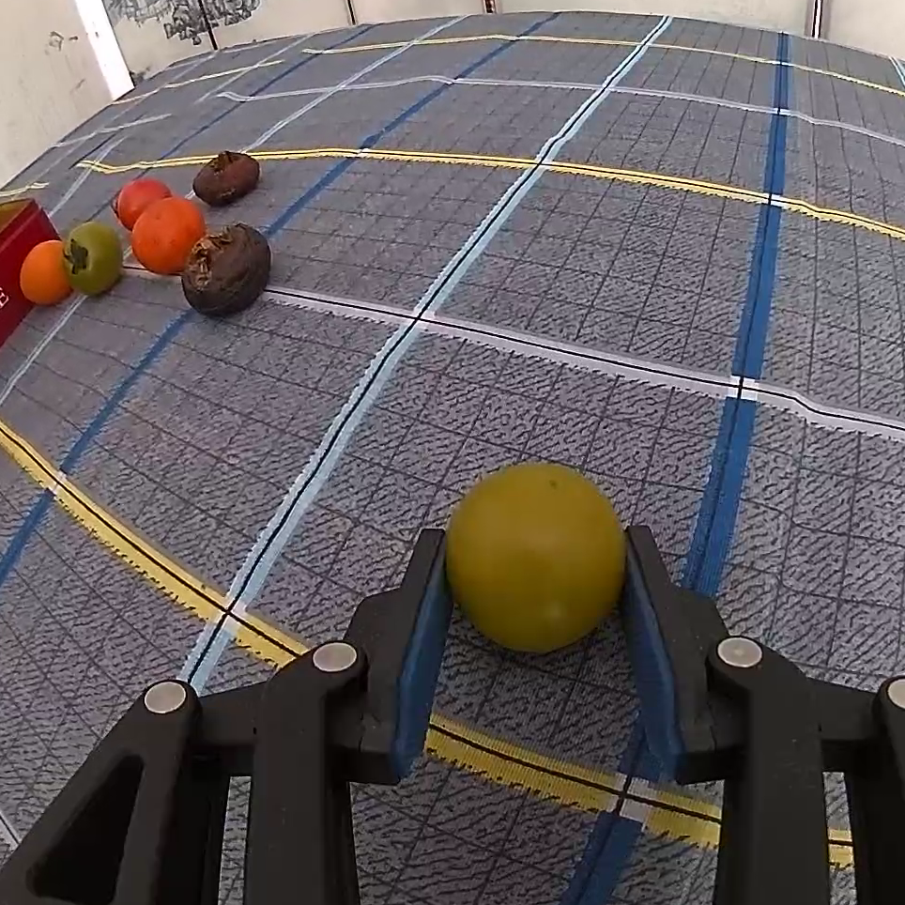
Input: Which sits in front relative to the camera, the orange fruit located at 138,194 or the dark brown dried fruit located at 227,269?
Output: the dark brown dried fruit
